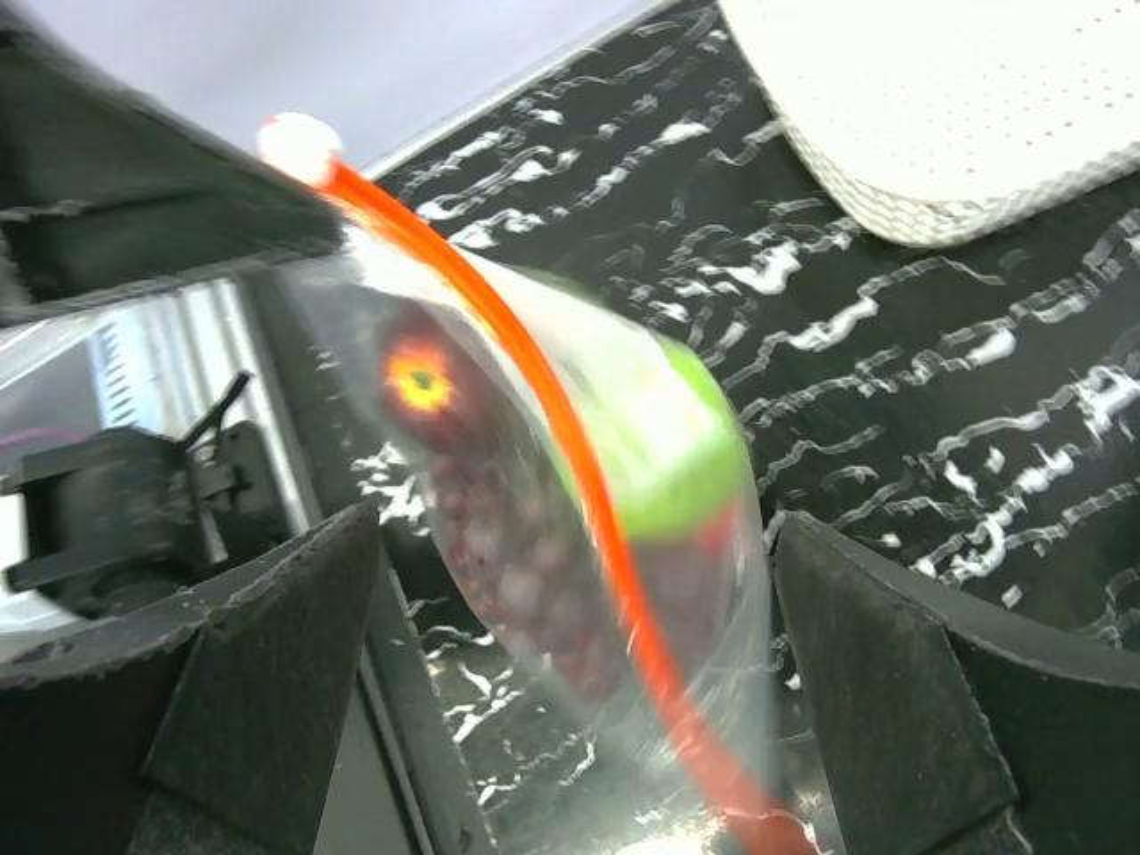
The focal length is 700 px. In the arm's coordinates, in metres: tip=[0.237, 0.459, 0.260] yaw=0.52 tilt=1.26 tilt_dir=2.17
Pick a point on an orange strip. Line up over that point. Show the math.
Orange strip: at (766, 829)
Spot straight below the gripper: (689, 638)
Gap right in the image: about 0.031 m
Gap up in the image: about -0.091 m
Image right, in the arm's axes = (cos(yaw), sin(yaw)) = (cos(0.52), sin(0.52)) = (0.868, 0.497)
Image up, in the arm's axes = (-sin(yaw), cos(yaw)) = (-0.497, 0.868)
Move = gap right * image right + gap up * image up = 0.031 * (0.868, 0.497) + (-0.091) * (-0.497, 0.868) = (0.072, -0.064) m
Target = tip + move = (0.237, 0.459) + (0.072, -0.064) = (0.309, 0.395) m
Length of the move = sqrt(0.072^2 + (-0.064)^2) = 0.096 m
Lined up before moving (within 0.02 m)? 0.096 >= 0.02, so no
